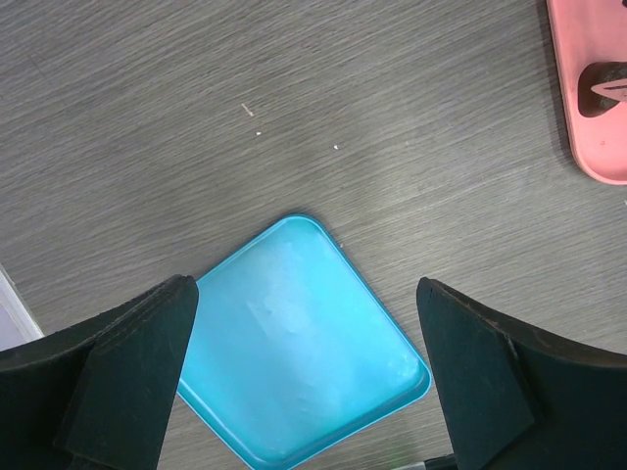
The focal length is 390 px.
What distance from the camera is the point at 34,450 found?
2.58 inches

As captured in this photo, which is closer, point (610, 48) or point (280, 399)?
point (610, 48)

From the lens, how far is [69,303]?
32.0 centimetres

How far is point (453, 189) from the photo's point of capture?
274 millimetres

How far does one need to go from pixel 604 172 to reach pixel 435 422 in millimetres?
235

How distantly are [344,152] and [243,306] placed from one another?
145 millimetres

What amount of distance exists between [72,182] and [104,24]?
0.116m

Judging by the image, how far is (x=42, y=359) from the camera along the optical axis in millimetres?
68

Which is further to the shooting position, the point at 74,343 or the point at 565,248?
the point at 565,248

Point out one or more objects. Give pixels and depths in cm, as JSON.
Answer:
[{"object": "flat turquoise tray", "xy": [304, 352], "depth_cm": 31.8}]

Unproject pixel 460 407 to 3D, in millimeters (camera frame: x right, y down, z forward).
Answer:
(41, 48, 107)

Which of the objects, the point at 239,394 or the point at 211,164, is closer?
the point at 211,164

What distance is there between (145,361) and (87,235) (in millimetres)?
242

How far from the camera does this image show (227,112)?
27.0cm

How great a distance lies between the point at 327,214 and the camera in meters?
0.286

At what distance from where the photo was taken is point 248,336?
31.7cm

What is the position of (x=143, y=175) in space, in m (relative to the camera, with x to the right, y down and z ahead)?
(-0.128, -0.046, 0.286)

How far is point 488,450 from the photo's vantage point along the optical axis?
9.1 centimetres
